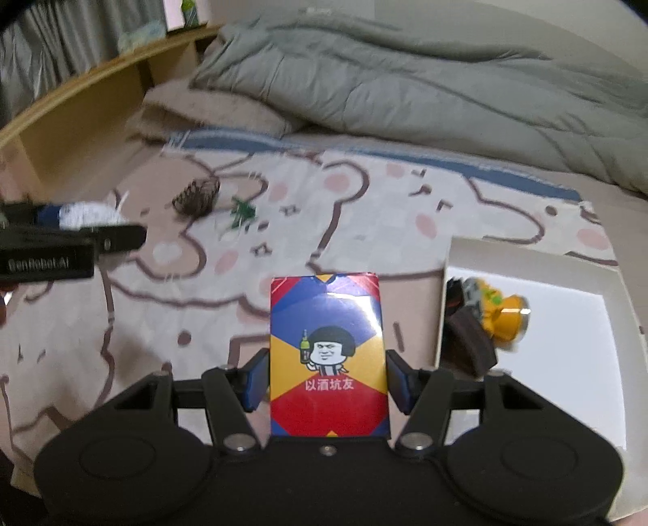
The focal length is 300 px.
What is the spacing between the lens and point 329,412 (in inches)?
4.65

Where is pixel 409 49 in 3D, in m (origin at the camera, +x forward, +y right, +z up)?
(0.684, 0.235, 0.690)

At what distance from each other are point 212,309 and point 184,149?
0.487m

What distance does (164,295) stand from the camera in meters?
0.365

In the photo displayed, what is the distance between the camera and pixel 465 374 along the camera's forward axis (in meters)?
0.255

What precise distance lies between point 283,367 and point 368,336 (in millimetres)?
40

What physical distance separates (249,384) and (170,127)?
81.9 cm

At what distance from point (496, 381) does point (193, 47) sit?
46.95 inches

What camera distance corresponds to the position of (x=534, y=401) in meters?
0.064

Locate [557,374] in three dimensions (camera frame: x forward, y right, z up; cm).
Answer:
(25.2, 25.2, -10.5)

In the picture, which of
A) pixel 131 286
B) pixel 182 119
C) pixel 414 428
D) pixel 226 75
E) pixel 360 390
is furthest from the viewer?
pixel 182 119

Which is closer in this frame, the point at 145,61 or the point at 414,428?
the point at 414,428

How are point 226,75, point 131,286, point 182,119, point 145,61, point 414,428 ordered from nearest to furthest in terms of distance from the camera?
point 414,428
point 131,286
point 226,75
point 182,119
point 145,61

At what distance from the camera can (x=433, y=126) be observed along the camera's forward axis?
0.579m

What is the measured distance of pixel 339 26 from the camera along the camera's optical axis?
0.664 m

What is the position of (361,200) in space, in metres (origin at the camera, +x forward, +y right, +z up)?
(0.464, 0.049, 0.127)

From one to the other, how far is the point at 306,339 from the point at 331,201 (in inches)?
14.63

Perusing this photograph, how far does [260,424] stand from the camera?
25.4 cm

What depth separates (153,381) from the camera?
0.077 m

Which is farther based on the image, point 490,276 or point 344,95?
point 344,95

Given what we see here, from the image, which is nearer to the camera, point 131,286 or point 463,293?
point 463,293

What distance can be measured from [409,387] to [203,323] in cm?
29.8

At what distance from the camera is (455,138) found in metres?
0.577
